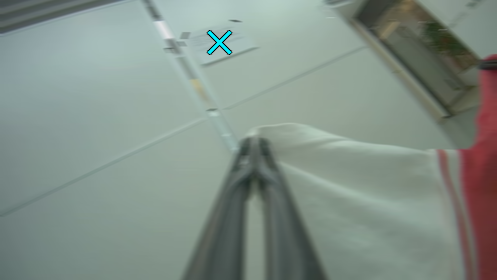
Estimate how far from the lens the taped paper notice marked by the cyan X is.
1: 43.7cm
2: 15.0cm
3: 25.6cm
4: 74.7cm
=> 4
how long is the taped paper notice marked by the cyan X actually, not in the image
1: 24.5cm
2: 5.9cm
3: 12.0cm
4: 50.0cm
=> 1
